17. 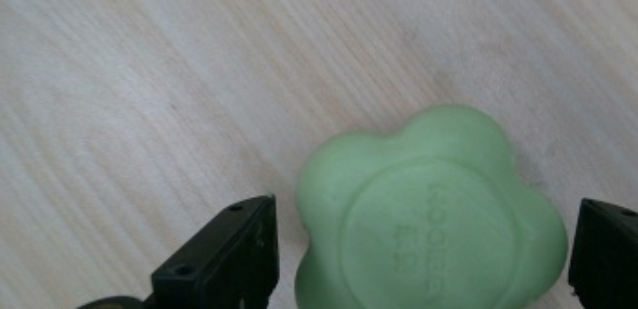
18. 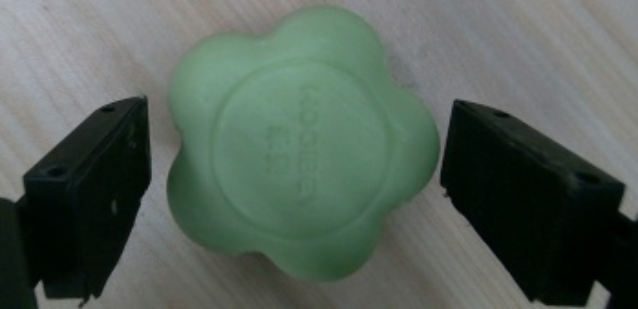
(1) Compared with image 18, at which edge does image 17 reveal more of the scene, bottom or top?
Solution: Top.
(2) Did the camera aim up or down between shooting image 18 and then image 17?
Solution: Up.
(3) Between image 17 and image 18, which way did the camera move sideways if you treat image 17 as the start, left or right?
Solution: Right.
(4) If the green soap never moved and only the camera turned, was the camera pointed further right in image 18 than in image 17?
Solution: Yes.
